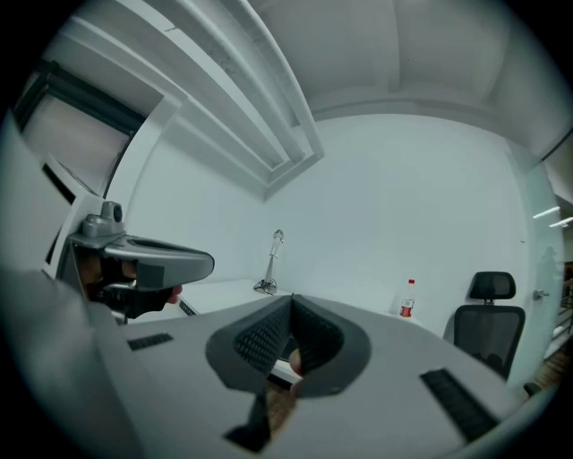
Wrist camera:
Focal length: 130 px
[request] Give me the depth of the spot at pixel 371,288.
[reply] 71.5 cm
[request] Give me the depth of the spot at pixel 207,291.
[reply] 62.2 cm
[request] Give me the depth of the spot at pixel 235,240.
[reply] 97.7 cm
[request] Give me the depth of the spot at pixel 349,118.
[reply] 105.5 cm
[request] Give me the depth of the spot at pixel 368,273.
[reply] 74.3 cm
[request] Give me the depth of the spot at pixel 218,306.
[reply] 50.7 cm
